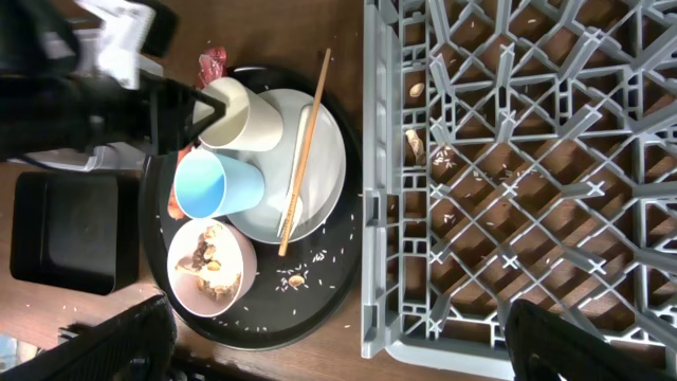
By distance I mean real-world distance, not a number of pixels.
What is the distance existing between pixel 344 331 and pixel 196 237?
0.225 m

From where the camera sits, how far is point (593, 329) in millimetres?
296

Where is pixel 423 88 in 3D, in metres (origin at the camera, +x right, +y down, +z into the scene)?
(0.094, -0.107, 0.364)

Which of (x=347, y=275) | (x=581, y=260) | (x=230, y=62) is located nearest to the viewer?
(x=581, y=260)

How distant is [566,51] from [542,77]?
0.034m

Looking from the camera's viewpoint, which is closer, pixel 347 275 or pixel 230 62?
pixel 347 275

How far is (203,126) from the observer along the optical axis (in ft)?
1.159

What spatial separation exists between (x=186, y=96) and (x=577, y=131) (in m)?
0.344

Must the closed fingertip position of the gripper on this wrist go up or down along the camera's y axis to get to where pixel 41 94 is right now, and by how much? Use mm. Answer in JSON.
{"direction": "up", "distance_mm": 101}

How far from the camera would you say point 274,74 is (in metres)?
0.435

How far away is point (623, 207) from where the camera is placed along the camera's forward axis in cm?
29.3

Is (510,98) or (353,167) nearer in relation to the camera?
(510,98)

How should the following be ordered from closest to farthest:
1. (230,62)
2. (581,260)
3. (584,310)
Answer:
(581,260)
(584,310)
(230,62)

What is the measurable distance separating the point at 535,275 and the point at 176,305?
0.452 metres

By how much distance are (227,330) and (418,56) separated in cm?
41.4

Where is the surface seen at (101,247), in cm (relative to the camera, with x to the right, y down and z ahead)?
(-38.9, 9.6, 56.5)

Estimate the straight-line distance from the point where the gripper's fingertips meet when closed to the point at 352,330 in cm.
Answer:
32.9

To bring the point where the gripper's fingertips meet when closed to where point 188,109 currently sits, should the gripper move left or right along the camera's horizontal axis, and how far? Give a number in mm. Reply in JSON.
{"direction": "left", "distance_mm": 140}

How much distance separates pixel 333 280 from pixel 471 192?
0.183 m

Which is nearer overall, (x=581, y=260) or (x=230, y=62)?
(x=581, y=260)

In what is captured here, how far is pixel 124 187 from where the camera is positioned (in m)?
0.526

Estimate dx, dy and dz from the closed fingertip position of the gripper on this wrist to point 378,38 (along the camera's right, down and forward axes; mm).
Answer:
(38, -168, 207)

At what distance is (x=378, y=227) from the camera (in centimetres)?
29.8

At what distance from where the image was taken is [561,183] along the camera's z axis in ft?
1.044

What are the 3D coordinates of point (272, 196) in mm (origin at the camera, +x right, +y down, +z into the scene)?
(-80, 9, 438)

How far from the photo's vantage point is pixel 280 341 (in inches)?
16.22

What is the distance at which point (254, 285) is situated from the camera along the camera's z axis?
1.463 feet
